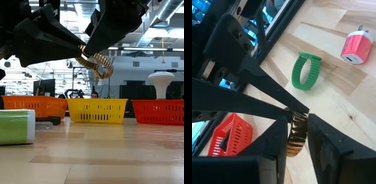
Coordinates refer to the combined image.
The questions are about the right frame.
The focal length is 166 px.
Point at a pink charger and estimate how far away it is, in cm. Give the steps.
Position in the image: (356, 47)
Edge pixels: (345, 42), (369, 51)
Size in pixels = sqrt((369 - 345)**2 + (51 - 42)**2) = 26 px
Real size ~ 3.4 cm
Depth = focal length * real size / size in pixels = 166 * 3.4 / 26 = 21.7 cm
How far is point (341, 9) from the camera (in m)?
0.323
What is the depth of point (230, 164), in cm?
3.4
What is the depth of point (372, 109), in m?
0.188
